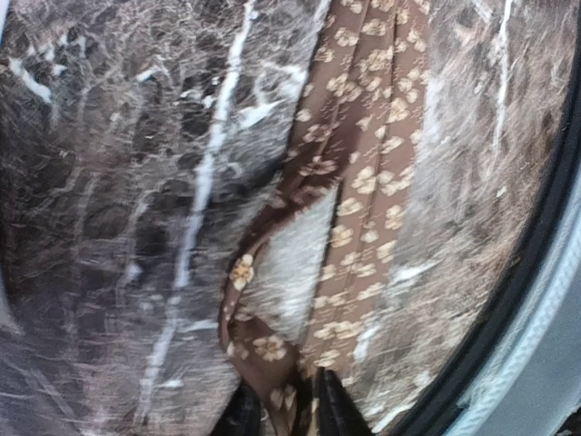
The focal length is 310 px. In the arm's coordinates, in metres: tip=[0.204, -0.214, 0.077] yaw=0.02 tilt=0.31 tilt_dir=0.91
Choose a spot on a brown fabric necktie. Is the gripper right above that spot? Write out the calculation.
Brown fabric necktie: at (356, 133)
Going straight down, the gripper lands at: (263, 302)
Error right in the picture ≈ 0.047 m
Error up in the picture ≈ 0.083 m
Picture right, in the arm's axes = (cos(yaw), sin(yaw)) = (cos(0.02), sin(0.02)) = (1.000, 0.020)
Picture up, in the arm's axes = (-sin(yaw), cos(yaw)) = (-0.020, 1.000)
Move = error right × picture right + error up × picture up = 0.047 × (1.000, 0.020) + 0.083 × (-0.020, 1.000) = (0.045, 0.084) m
Target = tip + move = (0.204, -0.214) + (0.045, 0.084) = (0.249, -0.130) m
Distance to move = √(0.045² + 0.084²) = 0.095 m
Lined up (within 0.02 m)? 0.095 ≥ 0.02, so no
